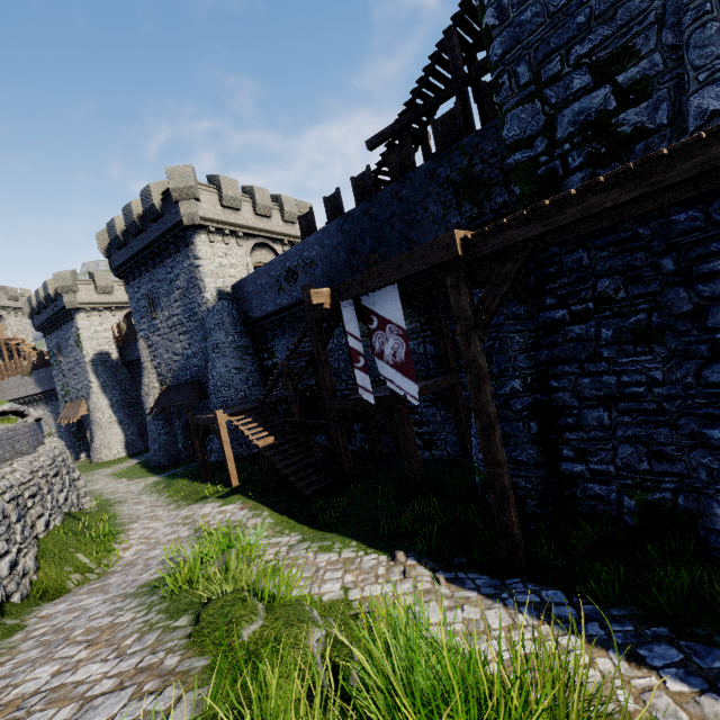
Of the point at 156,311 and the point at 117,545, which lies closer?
the point at 117,545

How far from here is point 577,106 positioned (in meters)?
6.95

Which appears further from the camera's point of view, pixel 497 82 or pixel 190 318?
pixel 190 318

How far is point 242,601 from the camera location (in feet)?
13.4

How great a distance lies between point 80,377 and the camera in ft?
111

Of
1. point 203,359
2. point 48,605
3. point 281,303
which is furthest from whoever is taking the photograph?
point 203,359

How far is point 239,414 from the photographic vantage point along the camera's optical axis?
15234mm

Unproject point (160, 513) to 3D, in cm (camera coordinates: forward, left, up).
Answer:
(1401, 777, -598)

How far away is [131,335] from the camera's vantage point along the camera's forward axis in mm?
32375

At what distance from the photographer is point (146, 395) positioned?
2586 centimetres

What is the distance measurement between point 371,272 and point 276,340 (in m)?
13.8

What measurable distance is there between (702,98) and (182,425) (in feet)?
89.3

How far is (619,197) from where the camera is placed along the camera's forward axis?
443cm

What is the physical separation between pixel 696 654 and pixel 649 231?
242 inches

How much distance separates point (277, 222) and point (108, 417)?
23660 millimetres

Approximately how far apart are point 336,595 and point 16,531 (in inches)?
308

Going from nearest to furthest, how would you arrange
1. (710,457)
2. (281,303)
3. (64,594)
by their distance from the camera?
(710,457), (64,594), (281,303)

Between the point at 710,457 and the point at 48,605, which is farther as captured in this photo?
the point at 48,605

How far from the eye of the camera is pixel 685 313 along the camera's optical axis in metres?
5.87

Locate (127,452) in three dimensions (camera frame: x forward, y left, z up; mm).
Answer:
(32906, 21235, -8484)

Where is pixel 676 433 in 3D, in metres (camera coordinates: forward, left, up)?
(5.96, -5.24, -1.22)

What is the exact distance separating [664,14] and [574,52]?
1333mm

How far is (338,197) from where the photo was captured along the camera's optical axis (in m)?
16.0
